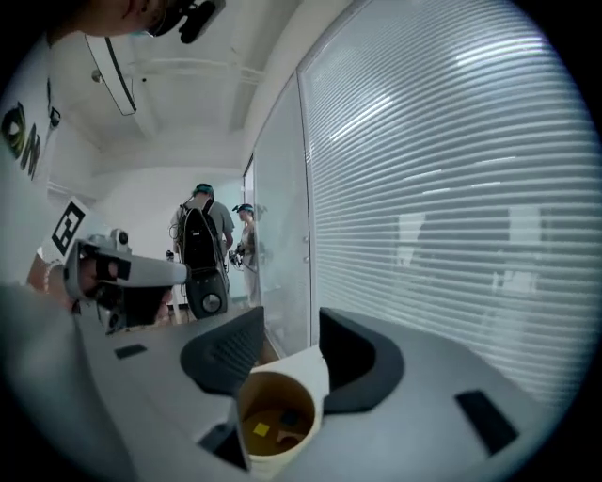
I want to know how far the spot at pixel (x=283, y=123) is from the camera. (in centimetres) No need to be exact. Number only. 85
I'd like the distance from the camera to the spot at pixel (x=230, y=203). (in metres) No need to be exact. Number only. 2.19
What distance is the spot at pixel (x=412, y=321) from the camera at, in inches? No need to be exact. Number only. 11
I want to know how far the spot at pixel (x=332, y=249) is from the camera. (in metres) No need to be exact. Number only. 0.55
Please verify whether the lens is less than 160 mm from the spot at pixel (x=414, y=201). No.
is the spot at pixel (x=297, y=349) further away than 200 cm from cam No.
